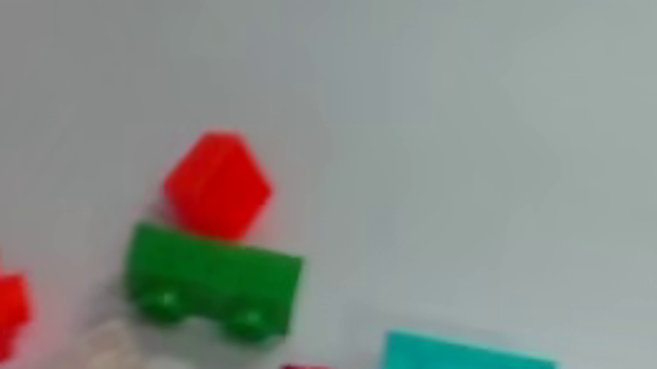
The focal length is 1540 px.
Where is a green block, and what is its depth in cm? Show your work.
Location: (185, 276)
Edges: (127, 268), (293, 304)
Size in the image = √((293 - 127)² + (304 - 268)²) = 170 px
Real size ≈ 3.0 cm
Distance from the camera = focal length × real size / size in the image = 1540 × 3.0 / 170 = 27.2 cm
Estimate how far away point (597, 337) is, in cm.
29.4
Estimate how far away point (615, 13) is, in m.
0.34
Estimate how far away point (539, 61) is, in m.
0.33
